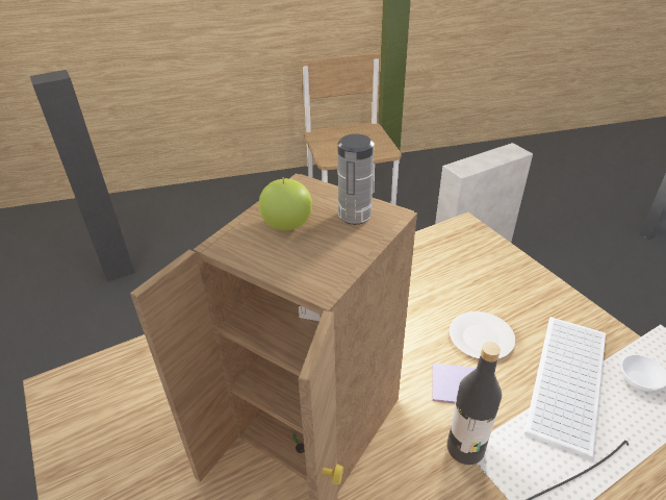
The vector from the bowl at column 643, row 372 to the bottle at column 476, row 408 has a length of 53.2 cm.
The camera's distance to the bottle at column 476, row 408 comes out to 92.5 cm.
The camera sees the plate at column 480, row 331 at a depth of 130.6 cm.
Out of the point at column 257, row 302 and the keyboard at column 567, row 388, the one further from the camera is the keyboard at column 567, row 388.
